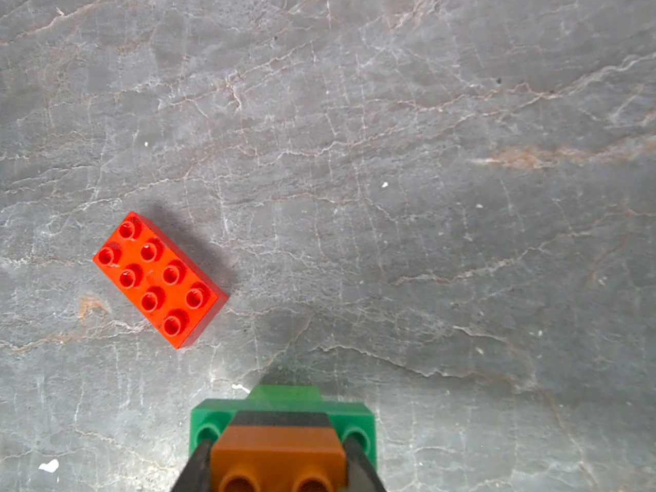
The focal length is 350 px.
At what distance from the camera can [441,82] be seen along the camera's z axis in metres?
0.197

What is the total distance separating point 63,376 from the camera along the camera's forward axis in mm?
171

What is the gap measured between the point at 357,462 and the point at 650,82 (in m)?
0.224

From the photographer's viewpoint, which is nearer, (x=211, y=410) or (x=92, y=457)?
(x=211, y=410)

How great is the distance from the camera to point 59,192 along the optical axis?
187 millimetres

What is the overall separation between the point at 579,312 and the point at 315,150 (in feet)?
0.480

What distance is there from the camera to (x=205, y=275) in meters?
0.172

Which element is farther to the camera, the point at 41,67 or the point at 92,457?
the point at 41,67

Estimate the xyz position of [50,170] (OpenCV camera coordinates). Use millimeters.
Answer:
(-168, -43, 189)

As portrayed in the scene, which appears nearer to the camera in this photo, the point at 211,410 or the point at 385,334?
the point at 211,410

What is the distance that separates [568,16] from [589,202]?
0.091 metres

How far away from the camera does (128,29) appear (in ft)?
0.662

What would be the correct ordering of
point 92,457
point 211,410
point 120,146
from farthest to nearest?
1. point 120,146
2. point 92,457
3. point 211,410

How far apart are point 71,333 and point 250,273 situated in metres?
0.108

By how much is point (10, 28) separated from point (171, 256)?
0.194m

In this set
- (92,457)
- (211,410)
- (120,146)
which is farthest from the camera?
(120,146)

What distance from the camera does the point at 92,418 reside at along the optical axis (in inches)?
6.62

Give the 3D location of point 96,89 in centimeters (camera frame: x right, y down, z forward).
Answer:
(-14.2, -8.9, 19.6)

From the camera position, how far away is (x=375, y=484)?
0.249ft

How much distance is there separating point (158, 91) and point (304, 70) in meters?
0.087

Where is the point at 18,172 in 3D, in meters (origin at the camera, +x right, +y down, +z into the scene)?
(-0.190, -0.043, 0.188)

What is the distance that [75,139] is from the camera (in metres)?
0.192

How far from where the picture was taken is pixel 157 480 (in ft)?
0.539
